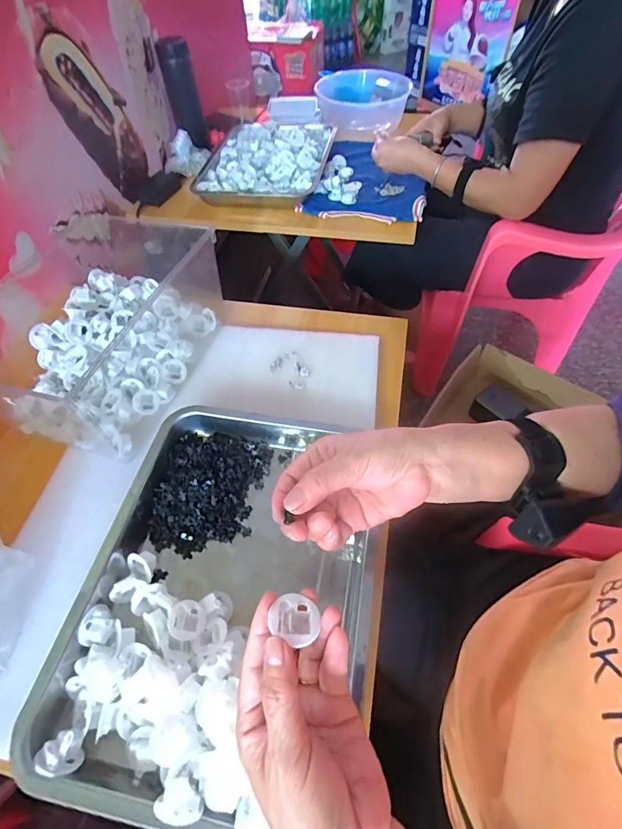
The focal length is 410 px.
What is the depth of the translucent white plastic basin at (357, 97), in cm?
109.8
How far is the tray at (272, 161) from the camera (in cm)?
96.1
